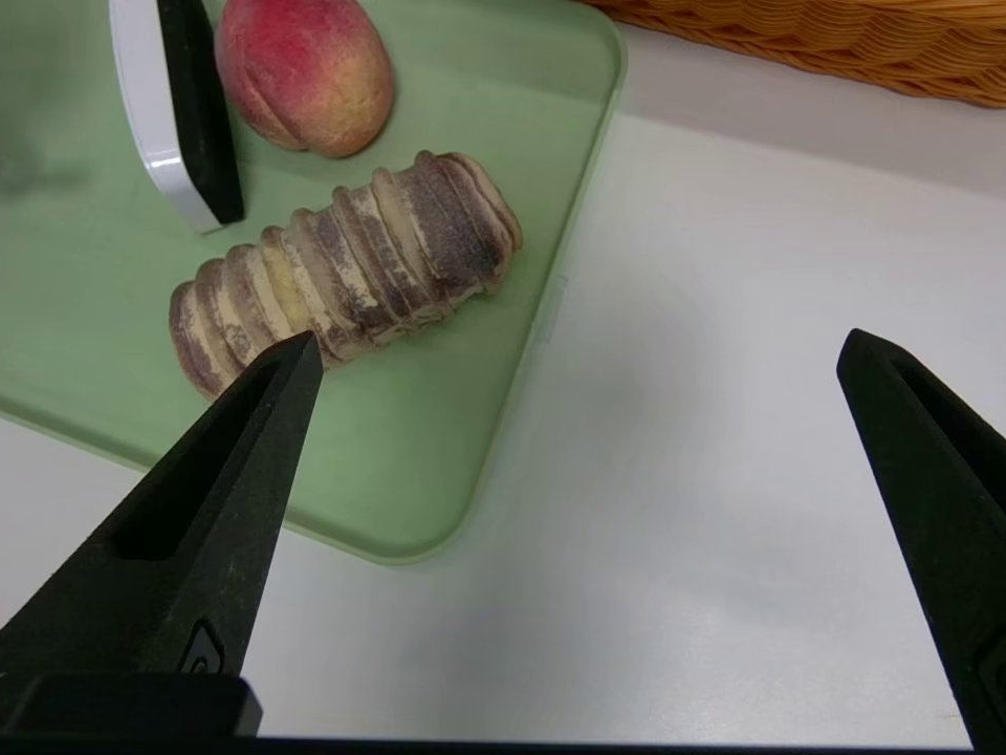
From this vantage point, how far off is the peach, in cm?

27.0

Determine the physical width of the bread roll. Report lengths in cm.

6.2

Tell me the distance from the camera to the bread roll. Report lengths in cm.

26.9

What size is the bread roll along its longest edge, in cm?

14.7

